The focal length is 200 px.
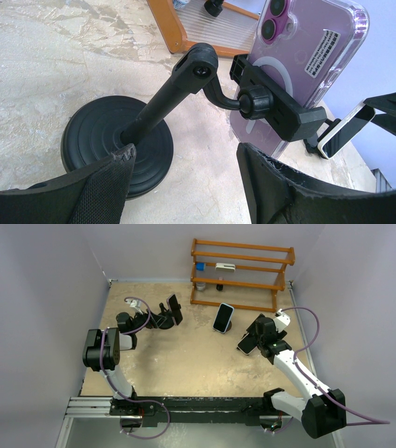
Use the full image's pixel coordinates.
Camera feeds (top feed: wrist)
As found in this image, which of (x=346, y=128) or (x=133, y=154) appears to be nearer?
(x=133, y=154)

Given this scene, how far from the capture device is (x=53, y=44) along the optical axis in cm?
22.2

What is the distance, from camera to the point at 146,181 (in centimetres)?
20.0

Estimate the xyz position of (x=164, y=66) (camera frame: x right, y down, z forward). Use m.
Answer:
(-0.057, -0.074, 0.312)

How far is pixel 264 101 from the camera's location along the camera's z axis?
14.3 cm

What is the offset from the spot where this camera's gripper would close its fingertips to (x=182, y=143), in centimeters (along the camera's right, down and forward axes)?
(-1.7, 1.4, 11.7)

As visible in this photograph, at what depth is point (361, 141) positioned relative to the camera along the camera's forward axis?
726mm

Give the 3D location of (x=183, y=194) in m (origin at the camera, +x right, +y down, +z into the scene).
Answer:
(-0.021, 0.094, 0.232)

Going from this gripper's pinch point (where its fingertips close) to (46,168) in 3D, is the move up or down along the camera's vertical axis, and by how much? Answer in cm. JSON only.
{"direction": "down", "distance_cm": 2.1}

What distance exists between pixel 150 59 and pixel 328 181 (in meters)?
0.47

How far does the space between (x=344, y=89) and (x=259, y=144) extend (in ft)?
2.36

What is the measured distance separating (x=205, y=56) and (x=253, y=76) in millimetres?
66

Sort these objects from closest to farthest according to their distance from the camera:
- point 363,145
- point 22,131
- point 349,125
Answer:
1. point 22,131
2. point 349,125
3. point 363,145

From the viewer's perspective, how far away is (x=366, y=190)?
1.908 feet

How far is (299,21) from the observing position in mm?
126

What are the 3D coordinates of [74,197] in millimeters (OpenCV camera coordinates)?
(-48, 32, 76)

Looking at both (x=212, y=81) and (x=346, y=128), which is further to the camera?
(x=346, y=128)

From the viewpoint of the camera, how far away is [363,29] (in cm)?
10.1

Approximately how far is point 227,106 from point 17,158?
17.3 centimetres

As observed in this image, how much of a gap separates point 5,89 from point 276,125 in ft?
0.77

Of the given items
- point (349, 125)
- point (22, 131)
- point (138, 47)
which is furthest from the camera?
point (349, 125)

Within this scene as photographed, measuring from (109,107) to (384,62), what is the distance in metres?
0.82

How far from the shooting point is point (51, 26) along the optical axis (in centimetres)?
23.0

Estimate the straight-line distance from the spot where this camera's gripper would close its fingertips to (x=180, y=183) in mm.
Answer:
107

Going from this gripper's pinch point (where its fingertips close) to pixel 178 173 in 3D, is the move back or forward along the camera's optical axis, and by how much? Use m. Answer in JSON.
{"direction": "forward", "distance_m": 0.093}

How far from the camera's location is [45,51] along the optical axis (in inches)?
8.39

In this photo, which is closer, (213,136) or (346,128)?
(213,136)
